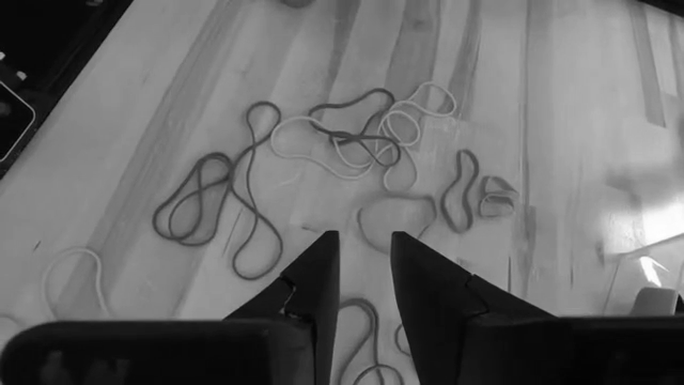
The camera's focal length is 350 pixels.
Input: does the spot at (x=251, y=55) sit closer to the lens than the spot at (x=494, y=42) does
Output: yes
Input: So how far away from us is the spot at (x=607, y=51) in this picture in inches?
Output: roughly 15.7 in
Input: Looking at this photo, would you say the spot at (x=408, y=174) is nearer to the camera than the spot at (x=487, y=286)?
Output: no
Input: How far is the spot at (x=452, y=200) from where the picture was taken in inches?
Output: roughly 11.2 in
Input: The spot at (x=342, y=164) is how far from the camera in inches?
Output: roughly 10.9 in
